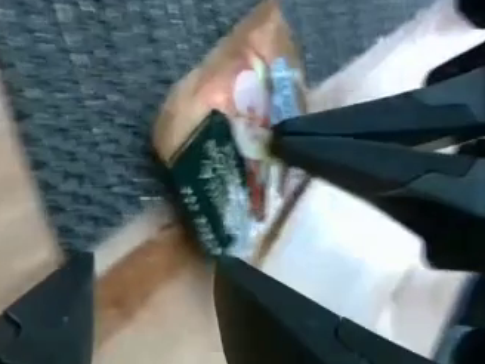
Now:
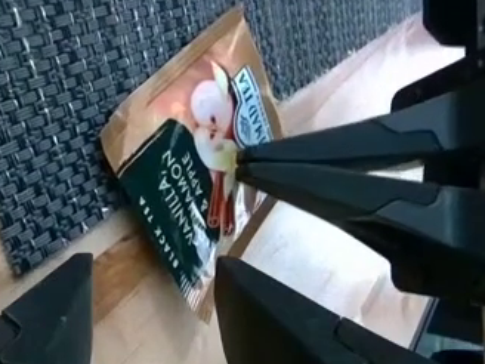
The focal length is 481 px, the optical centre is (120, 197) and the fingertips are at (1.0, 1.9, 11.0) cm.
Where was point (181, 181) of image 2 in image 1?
[224, 170]
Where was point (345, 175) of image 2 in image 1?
[377, 148]
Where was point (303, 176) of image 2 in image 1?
[335, 149]
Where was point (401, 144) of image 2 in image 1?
[434, 118]
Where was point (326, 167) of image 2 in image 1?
[357, 141]
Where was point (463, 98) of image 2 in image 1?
out of view
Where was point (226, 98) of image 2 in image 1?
[264, 88]
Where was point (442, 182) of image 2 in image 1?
[477, 155]
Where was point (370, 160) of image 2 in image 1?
[402, 134]
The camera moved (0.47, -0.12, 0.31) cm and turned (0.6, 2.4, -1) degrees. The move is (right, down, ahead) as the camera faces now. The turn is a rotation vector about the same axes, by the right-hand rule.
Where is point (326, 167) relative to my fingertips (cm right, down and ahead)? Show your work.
Same point in image 1: (357, 141)
Lens distortion: too large to triangulate
Estimated depth ~ 13.2 cm
Right of the camera = (x - centre x) * depth / focal length = (326 - 120) * 13.2 / 481 = 5.7 cm
Down from the camera = (y - centre y) * depth / focal length = (167 - 197) * 13.2 / 481 = -0.8 cm
From the fingertips = (right, down, depth) - fingertips = (5.7, -0.8, 13.2) - (1.0, 1.9, 11.0) = (4.7, -2.7, 2.2) cm
Would closing now pinch that exact spot? no
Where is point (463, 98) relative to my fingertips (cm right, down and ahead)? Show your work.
Same point in image 1: out of view, so can't triangulate
Estimated depth ~ 12.9 cm
Right of the camera = (x - centre x) * depth / focal length = (463 - 120) * 12.9 / 481 = 9.2 cm
Down from the camera = (y - centre y) * depth / focal length = (98 - 197) * 12.9 / 481 = -2.7 cm
From the fingertips = (right, down, depth) - fingertips = (9.2, -2.7, 12.9) - (1.0, 1.9, 11.0) = (8.2, -4.6, 1.9) cm
Would closing now pinch that exact spot? no
